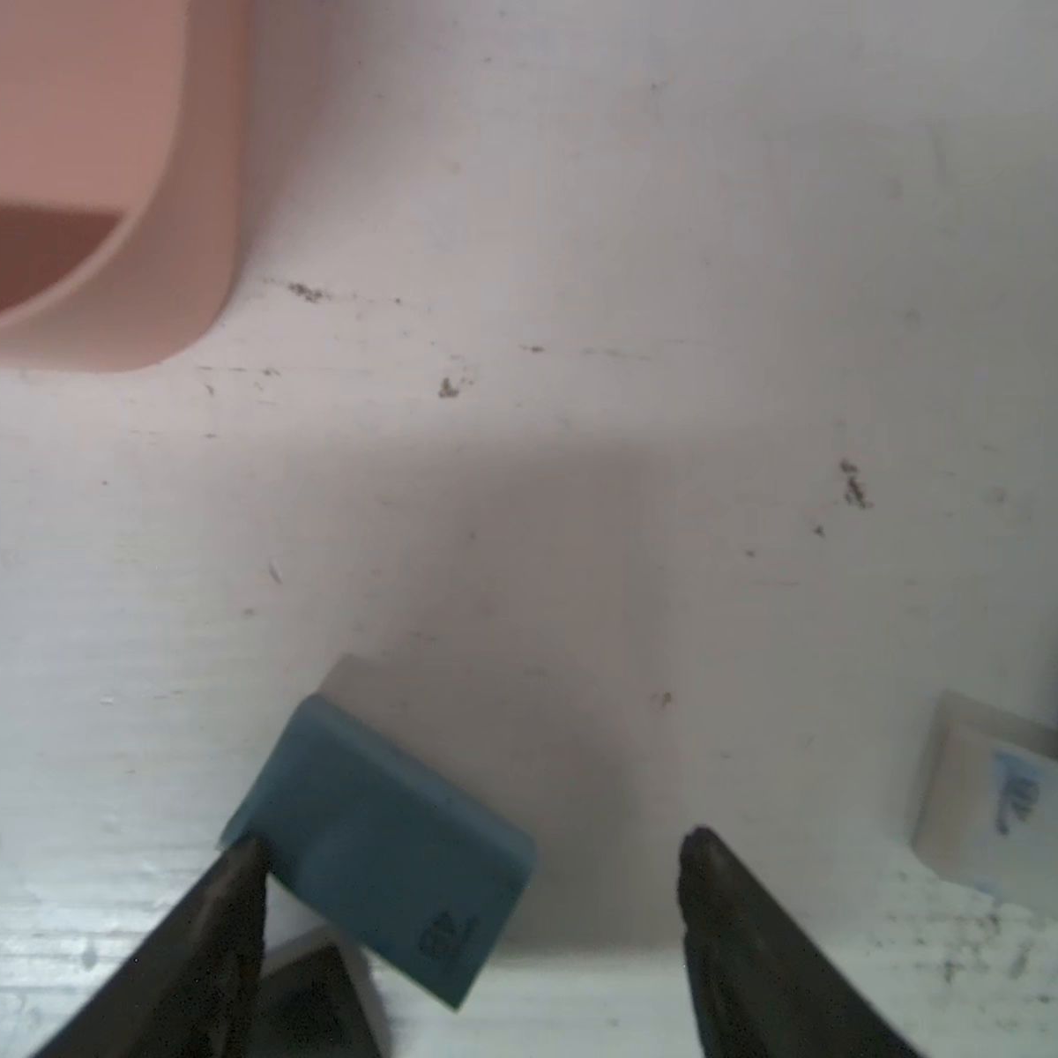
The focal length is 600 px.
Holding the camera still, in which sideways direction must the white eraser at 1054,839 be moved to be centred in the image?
left
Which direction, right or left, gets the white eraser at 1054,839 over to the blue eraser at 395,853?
left
